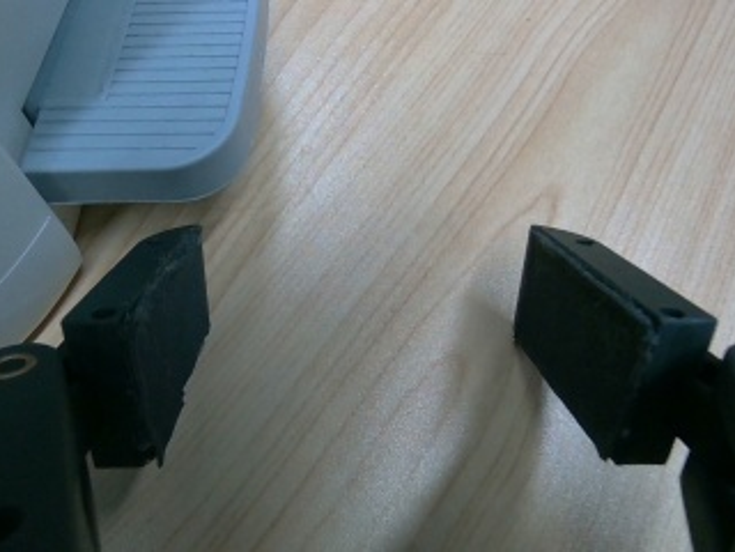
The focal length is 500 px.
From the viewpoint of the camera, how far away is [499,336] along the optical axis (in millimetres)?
107

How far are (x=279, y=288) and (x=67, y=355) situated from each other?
0.159 feet

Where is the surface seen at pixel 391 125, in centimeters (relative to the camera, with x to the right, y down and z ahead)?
(0.6, -3.9, 13.1)

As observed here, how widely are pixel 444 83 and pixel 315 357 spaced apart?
84 millimetres

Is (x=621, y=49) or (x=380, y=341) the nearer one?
(x=380, y=341)

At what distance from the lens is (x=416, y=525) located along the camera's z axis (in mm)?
90

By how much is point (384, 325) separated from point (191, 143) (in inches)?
2.07

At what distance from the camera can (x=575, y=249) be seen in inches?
3.07

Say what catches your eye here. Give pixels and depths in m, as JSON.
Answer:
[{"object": "pedal", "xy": [148, 113], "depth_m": 0.088}]

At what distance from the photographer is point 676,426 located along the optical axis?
0.212 feet

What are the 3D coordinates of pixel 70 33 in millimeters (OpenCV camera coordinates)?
(-60, -49, 96)

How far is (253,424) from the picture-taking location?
0.095m

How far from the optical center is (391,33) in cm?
14.6

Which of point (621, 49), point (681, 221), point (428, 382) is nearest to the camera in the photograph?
point (428, 382)

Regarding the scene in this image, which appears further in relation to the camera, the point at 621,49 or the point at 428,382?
the point at 621,49

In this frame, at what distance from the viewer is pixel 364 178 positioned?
123mm

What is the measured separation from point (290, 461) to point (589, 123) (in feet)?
0.371

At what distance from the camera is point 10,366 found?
63 mm
